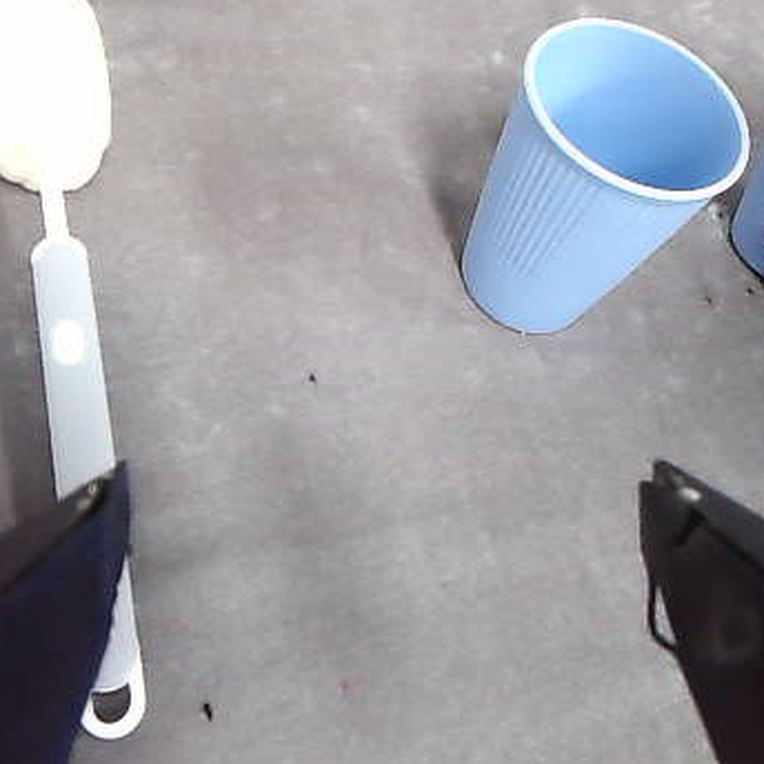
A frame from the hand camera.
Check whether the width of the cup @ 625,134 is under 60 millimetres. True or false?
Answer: False.
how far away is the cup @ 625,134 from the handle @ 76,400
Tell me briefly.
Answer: They're about 228 millimetres apart.
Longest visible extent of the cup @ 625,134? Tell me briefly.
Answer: Estimated 119 millimetres.
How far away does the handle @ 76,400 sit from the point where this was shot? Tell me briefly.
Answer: Maybe 327 millimetres.
